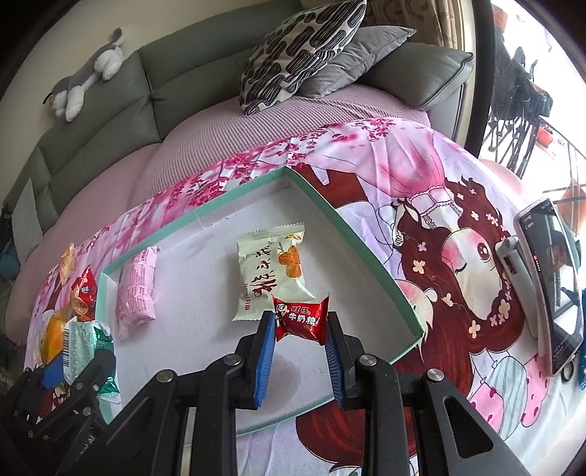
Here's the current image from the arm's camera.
Along the camera's viewing axis, the pink cartoon-print cloth near (440, 205) is 0.206 m out.
Relative to the camera, point (436, 323) sits at a depth of 0.145 m.
Point (347, 119) and the small red candy wrapper near (302, 319) sit about 0.440 m from each other.
Seen from the camera, the pink packet near (136, 289) lies at a depth of 0.182 m.
The camera is separated from the cream packet near (271, 271) by 0.178 m.
